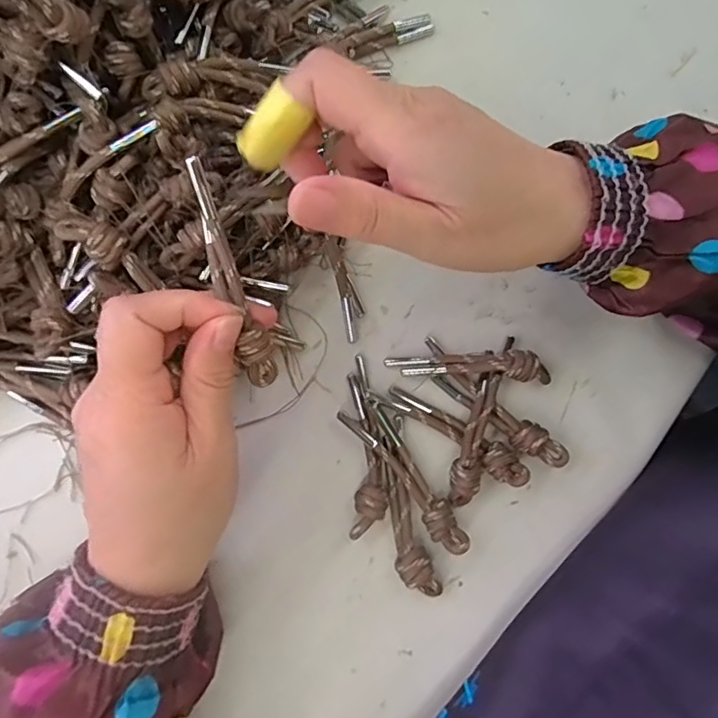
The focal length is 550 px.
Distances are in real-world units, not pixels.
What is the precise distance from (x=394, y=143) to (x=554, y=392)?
168 mm

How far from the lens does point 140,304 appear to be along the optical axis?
20.1 centimetres

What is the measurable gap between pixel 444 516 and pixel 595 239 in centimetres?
15.0

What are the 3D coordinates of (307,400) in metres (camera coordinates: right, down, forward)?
(-0.026, 0.021, 0.299)

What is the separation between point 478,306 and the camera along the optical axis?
0.974 feet

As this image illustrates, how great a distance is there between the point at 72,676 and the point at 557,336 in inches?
9.96

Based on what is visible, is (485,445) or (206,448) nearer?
(206,448)

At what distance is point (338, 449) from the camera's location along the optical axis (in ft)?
0.970

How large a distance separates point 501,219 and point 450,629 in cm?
20.1

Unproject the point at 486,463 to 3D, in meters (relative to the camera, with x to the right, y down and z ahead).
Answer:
(0.064, 0.051, 0.276)

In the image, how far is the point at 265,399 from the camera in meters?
0.300

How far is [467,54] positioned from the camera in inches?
12.37

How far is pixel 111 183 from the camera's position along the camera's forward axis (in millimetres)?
254

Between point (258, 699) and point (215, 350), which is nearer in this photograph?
point (215, 350)

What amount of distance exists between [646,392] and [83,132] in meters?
0.300

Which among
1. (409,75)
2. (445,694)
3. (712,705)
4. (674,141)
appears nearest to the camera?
(712,705)

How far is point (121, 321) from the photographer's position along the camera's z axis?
198mm

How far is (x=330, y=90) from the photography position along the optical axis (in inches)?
6.94

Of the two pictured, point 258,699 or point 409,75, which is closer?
point 258,699

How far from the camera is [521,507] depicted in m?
0.282

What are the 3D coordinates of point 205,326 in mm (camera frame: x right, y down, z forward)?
(-57, -13, 214)

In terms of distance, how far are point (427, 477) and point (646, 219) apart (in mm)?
164

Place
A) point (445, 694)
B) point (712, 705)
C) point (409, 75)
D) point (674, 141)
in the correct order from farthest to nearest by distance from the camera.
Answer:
1. point (409, 75)
2. point (445, 694)
3. point (674, 141)
4. point (712, 705)
